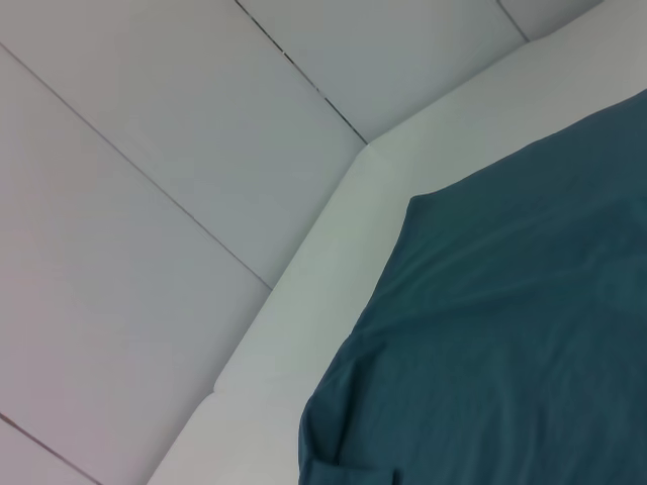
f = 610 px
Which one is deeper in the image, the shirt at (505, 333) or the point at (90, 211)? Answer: I think the point at (90, 211).
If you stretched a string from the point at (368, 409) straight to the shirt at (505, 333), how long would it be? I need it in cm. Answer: roughly 14.4 cm
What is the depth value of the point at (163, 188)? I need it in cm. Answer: Depth: 96.4 cm.
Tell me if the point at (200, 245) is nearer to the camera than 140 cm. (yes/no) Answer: yes
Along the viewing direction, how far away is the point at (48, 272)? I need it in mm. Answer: About 838 mm.
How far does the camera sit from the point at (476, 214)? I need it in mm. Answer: Close to 655 mm.
